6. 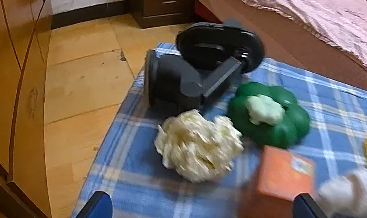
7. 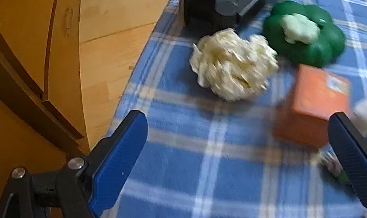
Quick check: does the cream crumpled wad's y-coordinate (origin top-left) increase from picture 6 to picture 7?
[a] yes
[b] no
b
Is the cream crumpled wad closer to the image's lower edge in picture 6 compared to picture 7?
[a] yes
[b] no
a
